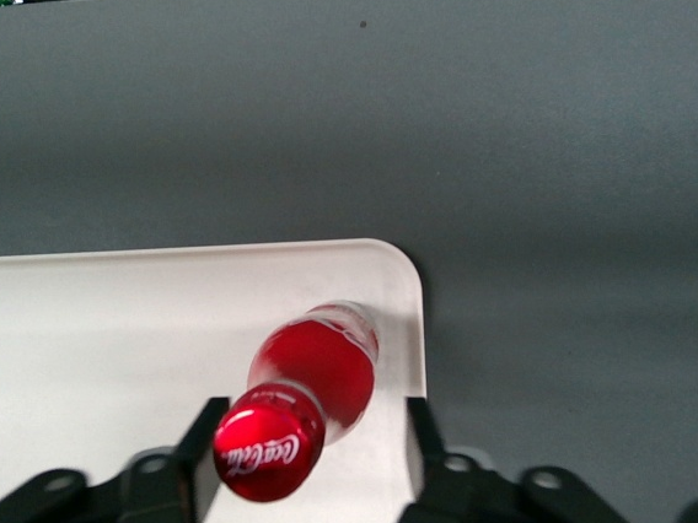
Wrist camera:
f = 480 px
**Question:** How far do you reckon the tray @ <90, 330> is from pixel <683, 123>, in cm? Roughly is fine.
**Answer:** Just about 41 centimetres.

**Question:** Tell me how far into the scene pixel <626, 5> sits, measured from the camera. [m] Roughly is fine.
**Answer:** Pixel <626, 5> sits about 0.30 metres away.

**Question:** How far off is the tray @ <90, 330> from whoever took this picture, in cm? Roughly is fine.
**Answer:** 32 centimetres, roughly.

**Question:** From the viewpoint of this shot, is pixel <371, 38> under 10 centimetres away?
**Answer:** No

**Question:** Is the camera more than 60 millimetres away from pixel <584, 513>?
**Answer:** Yes

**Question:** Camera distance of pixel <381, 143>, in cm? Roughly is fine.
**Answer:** It's roughly 31 centimetres from the lens.

